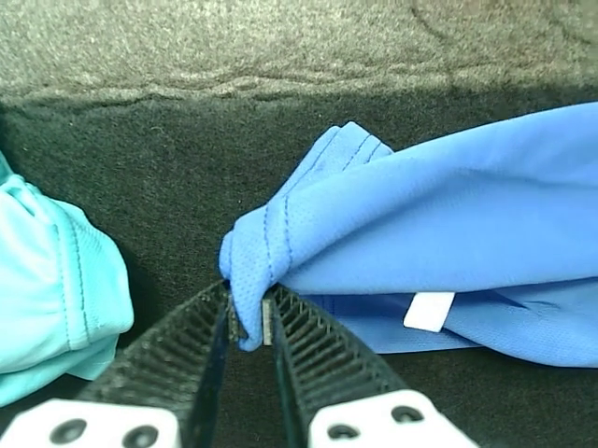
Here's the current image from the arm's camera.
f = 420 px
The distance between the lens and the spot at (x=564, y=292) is 17.8 centimeters.
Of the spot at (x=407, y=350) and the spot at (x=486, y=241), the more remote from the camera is the spot at (x=407, y=350).
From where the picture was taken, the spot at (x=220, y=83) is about 20.1 centimeters away.
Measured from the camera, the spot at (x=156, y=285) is 21.9 centimeters away.
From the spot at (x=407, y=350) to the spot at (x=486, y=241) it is 6.7 centimeters.
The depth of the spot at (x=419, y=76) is 19.5 centimeters.
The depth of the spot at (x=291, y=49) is 19.8 centimeters.
